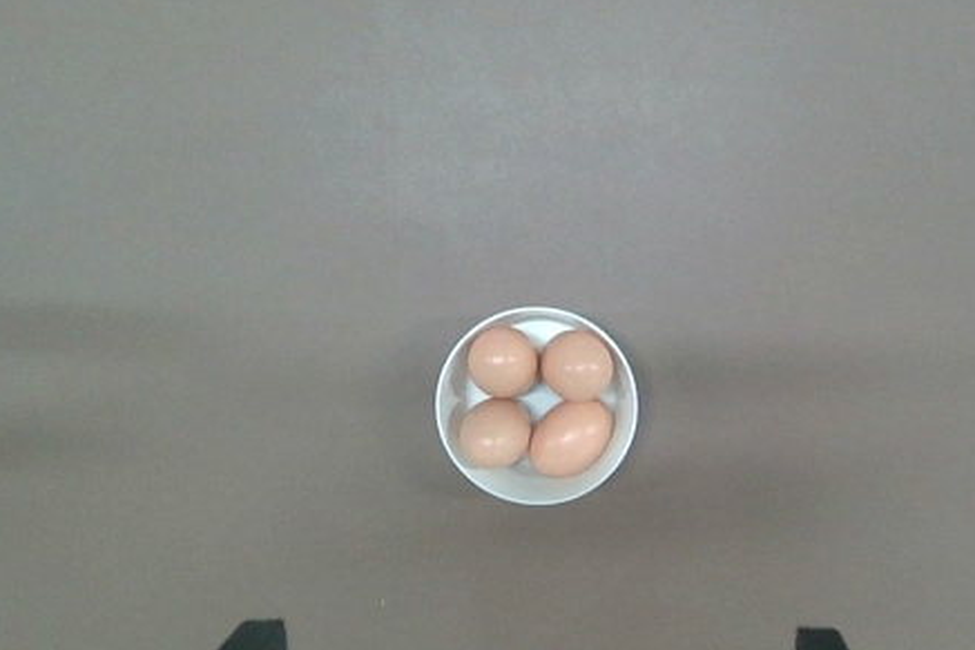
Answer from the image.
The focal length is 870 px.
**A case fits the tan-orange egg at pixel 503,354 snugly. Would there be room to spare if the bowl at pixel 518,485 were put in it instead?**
no

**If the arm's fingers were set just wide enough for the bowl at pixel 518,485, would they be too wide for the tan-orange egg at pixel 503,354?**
yes

